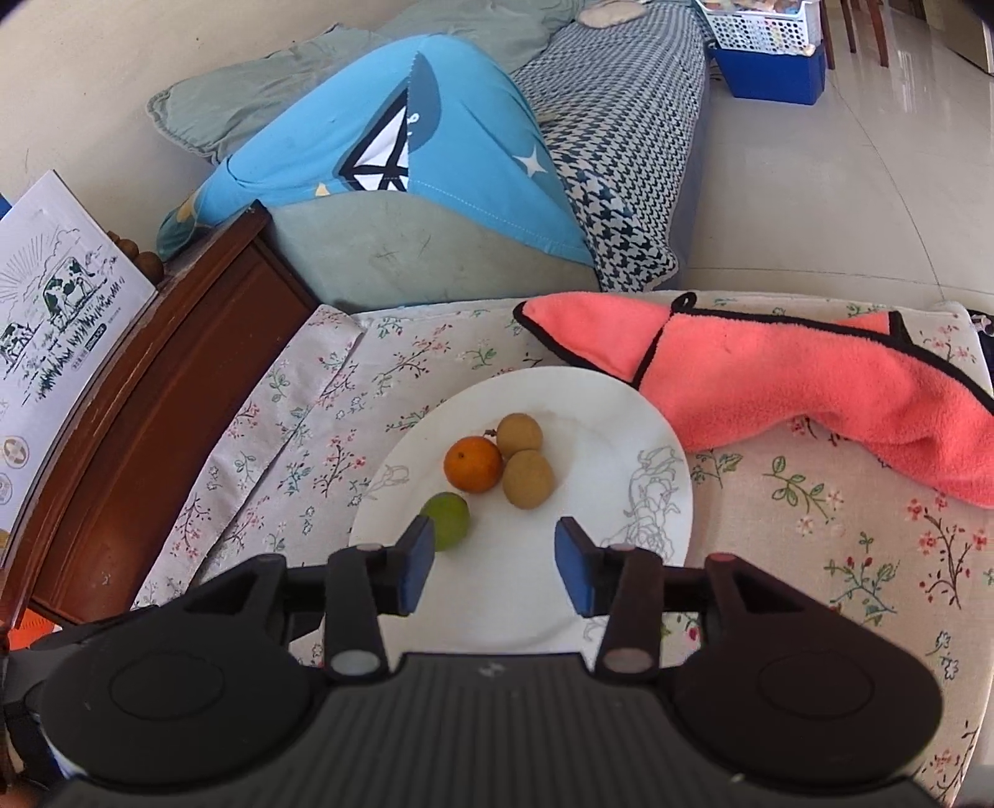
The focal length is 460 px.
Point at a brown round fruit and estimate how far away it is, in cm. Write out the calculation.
Position in the image: (529, 481)
Edges: (508, 460), (547, 499)
Apparent size = sqrt((547 - 508)^2 + (499 - 460)^2) = 55 px
True size ≈ 2.9 cm
Depth = focal length * true size / apparent size = 460 * 2.9 / 55 = 24.3 cm
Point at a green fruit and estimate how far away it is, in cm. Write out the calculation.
Position in the image: (446, 509)
Edges: (437, 494), (458, 543)
Apparent size = sqrt((458 - 437)^2 + (543 - 494)^2) = 53 px
True size ≈ 3.0 cm
Depth = focal length * true size / apparent size = 460 * 3.0 / 53 = 26.0 cm
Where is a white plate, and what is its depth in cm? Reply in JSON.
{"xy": [495, 596], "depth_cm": 22.6}
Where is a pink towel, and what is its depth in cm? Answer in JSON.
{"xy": [722, 374], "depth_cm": 21.4}
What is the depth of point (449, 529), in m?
0.245
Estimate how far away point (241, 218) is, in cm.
39.7
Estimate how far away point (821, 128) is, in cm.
87.6
